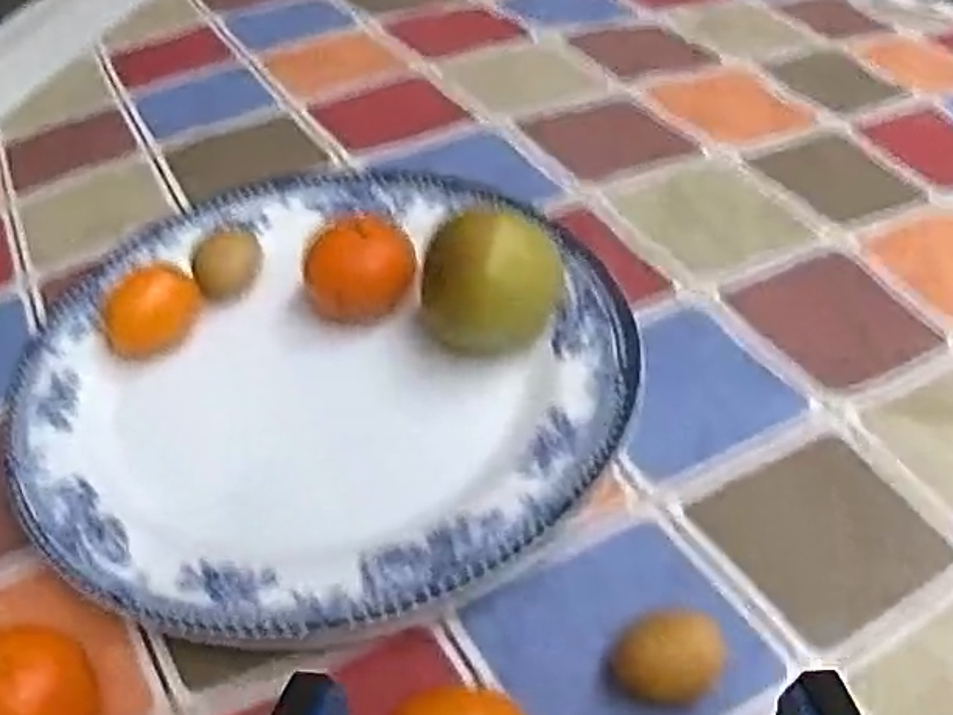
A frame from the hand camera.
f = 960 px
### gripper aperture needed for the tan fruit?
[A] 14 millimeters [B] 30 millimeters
[B] 30 millimeters

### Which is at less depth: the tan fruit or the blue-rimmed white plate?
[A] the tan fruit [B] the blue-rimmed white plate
[A] the tan fruit

